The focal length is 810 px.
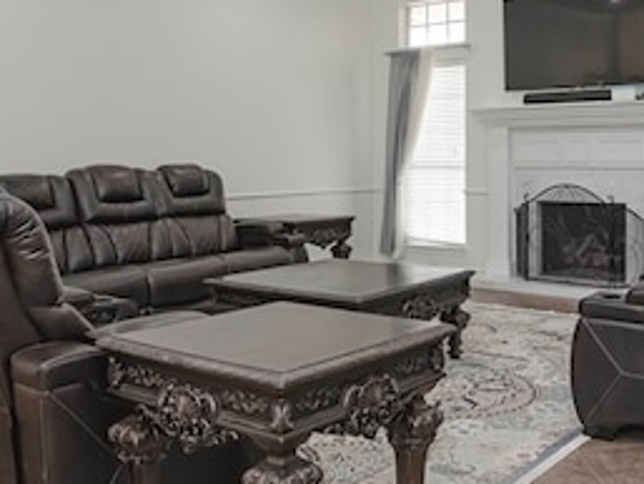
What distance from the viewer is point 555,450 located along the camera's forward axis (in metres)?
3.15

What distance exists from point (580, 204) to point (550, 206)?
300 mm

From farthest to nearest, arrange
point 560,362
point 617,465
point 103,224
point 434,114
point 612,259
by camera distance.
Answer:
point 434,114
point 612,259
point 103,224
point 560,362
point 617,465

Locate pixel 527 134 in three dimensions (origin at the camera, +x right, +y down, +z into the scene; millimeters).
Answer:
(1844, -961, 6962)

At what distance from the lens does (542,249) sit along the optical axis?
7.07 m

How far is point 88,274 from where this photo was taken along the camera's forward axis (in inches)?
197

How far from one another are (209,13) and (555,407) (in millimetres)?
4537

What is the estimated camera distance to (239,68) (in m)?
7.02

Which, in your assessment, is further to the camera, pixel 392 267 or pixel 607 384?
pixel 392 267

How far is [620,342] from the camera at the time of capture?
3129mm

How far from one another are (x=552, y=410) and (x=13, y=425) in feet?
7.54

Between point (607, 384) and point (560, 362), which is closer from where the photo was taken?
point (607, 384)

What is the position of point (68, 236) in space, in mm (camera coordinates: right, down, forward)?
(-1512, -38, 5197)

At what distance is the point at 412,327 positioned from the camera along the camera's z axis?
7.46 feet

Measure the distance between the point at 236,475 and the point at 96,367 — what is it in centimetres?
73

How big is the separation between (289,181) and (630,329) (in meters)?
4.75

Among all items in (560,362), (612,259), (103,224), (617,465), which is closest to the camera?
(617,465)

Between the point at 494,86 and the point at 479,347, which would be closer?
the point at 479,347

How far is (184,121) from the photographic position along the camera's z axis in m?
6.64

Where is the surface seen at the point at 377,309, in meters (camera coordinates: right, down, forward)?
(0.28, 0.32, 3.85)

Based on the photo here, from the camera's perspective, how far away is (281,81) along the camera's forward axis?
24.2ft

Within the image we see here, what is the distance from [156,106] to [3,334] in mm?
4342

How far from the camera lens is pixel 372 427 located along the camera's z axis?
2125 mm
